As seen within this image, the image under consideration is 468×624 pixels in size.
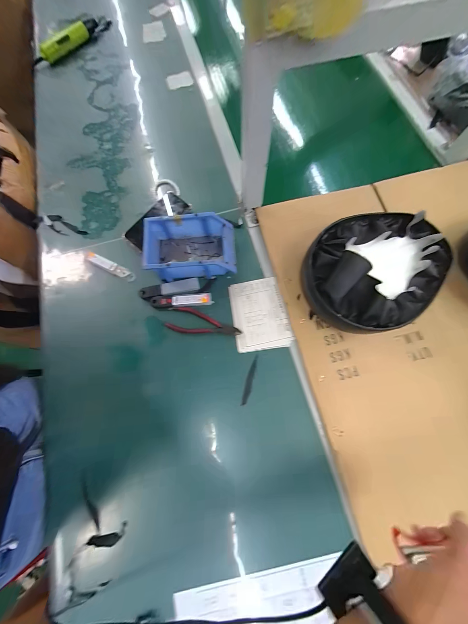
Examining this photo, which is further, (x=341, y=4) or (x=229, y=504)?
(x=229, y=504)

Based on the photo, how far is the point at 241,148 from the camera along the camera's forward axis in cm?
62.2

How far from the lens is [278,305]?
0.49m

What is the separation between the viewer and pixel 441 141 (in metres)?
0.62

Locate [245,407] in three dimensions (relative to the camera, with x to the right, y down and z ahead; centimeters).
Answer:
(3.0, 26.0, 62.0)

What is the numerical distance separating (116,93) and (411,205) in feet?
2.98

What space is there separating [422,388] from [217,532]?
0.52m

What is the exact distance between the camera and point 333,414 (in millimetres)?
418

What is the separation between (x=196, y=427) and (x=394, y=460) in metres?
0.45

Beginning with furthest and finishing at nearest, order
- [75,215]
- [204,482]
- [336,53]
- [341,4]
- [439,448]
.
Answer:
[75,215], [204,482], [439,448], [336,53], [341,4]

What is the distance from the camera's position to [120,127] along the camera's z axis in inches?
25.98

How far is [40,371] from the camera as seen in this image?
0.55 meters

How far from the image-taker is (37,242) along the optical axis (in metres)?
0.59

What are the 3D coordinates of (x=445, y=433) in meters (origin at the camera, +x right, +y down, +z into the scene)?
(0.424, 0.244, 0.456)

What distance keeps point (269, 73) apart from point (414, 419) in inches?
27.21

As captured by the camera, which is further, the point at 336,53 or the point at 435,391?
the point at 435,391

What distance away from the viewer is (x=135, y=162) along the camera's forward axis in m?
0.61

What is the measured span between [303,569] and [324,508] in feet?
0.38

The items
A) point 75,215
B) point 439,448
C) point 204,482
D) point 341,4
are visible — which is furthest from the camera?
point 75,215

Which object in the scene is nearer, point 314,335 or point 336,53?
point 336,53

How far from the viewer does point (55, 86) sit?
74.9 cm

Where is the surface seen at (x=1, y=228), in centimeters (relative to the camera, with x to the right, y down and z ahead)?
(-55.0, -19.8, 53.9)

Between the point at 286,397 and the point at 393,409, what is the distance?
23.5cm
